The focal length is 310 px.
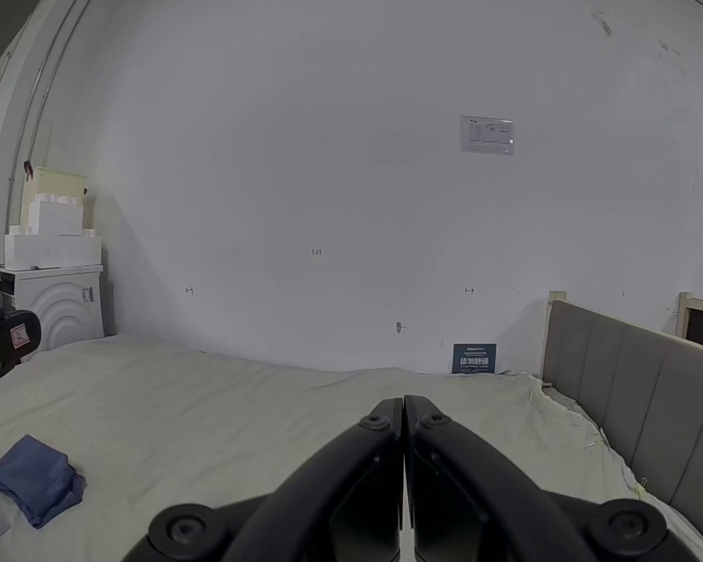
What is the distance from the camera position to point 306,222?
4.126 ft

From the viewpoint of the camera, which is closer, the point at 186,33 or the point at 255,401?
the point at 255,401

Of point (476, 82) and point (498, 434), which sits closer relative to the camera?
point (498, 434)

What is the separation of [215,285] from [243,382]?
517mm

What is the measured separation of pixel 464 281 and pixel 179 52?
1.975 metres

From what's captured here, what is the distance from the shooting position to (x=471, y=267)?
1.150 meters

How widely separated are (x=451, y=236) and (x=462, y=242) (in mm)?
51

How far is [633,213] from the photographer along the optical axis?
0.981 metres

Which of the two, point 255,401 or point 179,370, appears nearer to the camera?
point 255,401

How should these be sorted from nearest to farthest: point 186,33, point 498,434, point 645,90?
1. point 498,434
2. point 645,90
3. point 186,33

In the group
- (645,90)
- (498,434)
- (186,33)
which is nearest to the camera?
(498,434)

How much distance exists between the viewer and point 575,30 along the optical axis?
3.051 feet

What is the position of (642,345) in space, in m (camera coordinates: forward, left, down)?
(0.458, -0.616, 0.153)

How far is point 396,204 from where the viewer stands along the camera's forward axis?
1185mm

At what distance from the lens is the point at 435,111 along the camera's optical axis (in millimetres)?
1122

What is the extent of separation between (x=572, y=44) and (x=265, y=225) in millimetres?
1718

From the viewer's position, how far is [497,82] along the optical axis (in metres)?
1.056

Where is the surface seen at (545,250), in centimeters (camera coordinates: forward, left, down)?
(108.7, -77.9, -12.0)

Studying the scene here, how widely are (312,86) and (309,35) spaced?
12.31 inches

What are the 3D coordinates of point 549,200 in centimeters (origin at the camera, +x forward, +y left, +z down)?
(106.5, -80.1, -32.8)

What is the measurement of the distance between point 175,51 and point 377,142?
1411 mm

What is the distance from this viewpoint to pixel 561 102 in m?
1.005

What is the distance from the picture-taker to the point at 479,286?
115.1 centimetres
